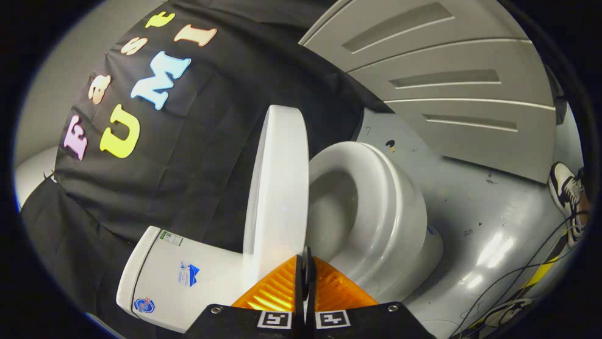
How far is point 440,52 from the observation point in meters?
0.16

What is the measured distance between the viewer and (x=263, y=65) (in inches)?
38.84

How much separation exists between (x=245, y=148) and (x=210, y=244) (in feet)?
2.28

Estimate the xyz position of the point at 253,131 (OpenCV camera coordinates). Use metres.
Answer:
(-0.255, -0.236, 1.033)

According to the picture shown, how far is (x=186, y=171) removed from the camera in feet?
3.17

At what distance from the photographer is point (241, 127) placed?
3.323 feet

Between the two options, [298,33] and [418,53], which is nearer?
[418,53]

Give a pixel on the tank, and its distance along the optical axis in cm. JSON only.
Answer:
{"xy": [174, 277], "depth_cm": 32.6}

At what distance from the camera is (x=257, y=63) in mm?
975

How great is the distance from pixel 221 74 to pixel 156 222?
1052 mm

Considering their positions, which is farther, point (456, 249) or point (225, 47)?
point (225, 47)

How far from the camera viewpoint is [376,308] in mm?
63

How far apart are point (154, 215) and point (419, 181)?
1.35 m

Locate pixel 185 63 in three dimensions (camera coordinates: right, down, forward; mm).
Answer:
(-687, -718, 870)

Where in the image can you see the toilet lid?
(278, 185)

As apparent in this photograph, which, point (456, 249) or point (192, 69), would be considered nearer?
point (456, 249)

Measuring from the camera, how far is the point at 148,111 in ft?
2.81

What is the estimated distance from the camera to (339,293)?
0.09 metres

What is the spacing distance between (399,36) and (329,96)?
0.99 metres
